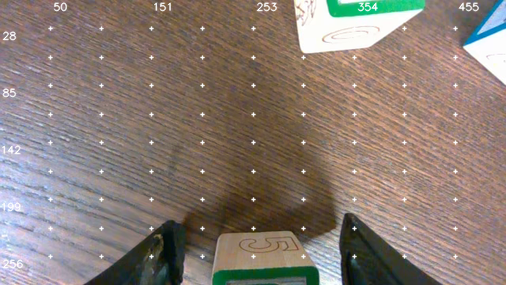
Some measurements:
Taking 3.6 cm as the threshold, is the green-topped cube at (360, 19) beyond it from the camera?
Yes

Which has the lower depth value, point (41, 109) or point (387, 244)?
point (387, 244)

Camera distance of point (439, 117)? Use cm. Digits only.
11.0

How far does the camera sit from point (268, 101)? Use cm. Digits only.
10.4

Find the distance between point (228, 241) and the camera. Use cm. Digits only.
9.2

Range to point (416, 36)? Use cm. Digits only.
11.0

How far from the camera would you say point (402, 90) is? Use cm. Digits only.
10.9

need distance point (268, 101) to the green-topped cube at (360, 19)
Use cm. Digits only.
4.3

